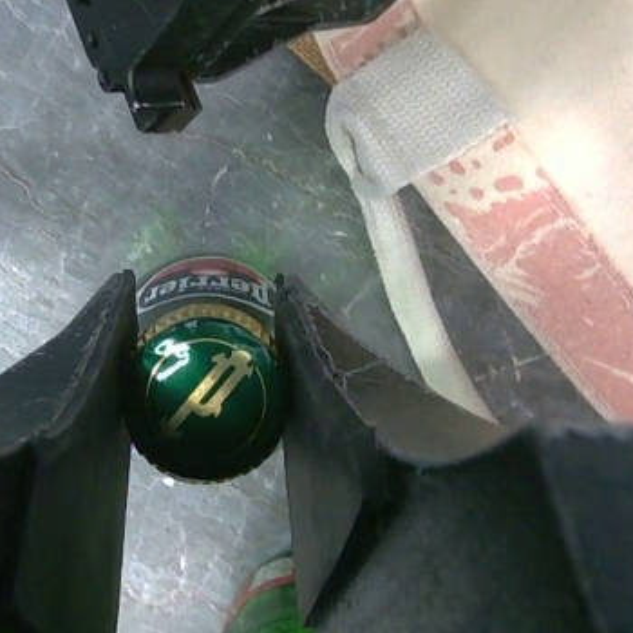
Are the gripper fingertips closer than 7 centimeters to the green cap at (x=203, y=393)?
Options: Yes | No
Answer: Yes
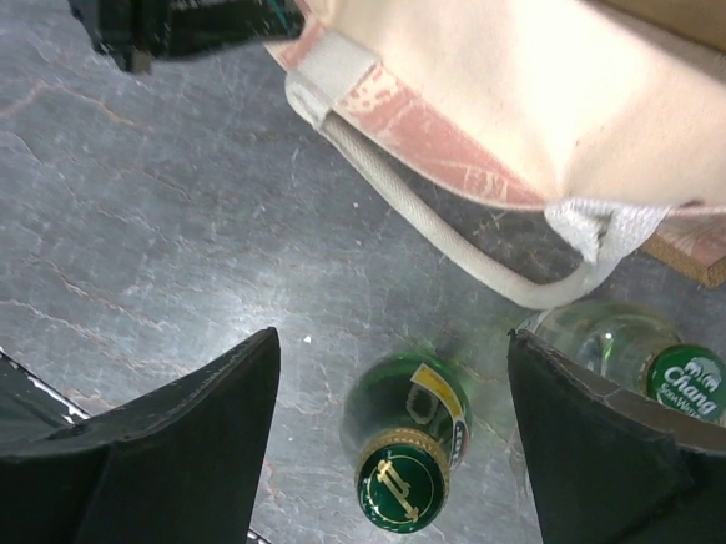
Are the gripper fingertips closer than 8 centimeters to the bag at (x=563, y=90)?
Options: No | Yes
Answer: No
